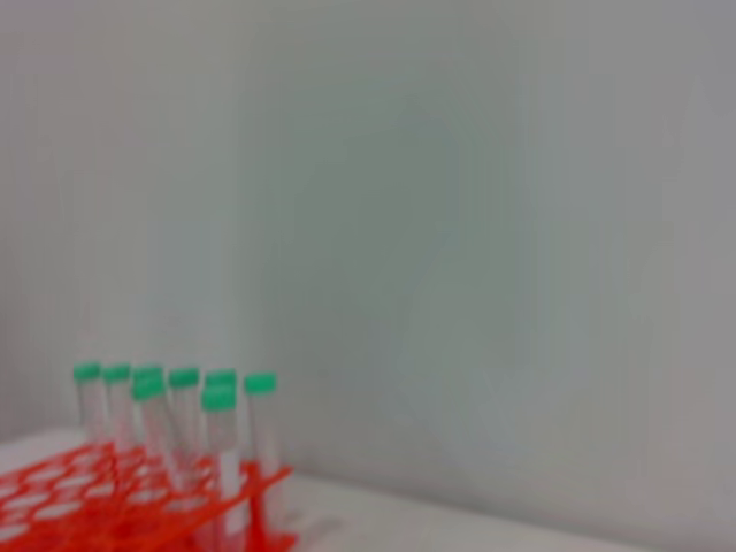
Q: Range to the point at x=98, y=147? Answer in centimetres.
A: Roughly 71.8 centimetres.
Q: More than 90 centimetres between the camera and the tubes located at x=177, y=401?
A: No
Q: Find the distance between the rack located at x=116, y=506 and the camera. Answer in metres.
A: It's about 0.439 metres away.
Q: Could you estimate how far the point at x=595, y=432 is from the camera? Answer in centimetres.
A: Depth: 46.9 centimetres.
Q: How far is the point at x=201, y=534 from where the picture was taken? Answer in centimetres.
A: 43.6 centimetres or so.
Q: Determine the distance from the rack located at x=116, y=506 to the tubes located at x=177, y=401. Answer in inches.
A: About 3.2 inches.
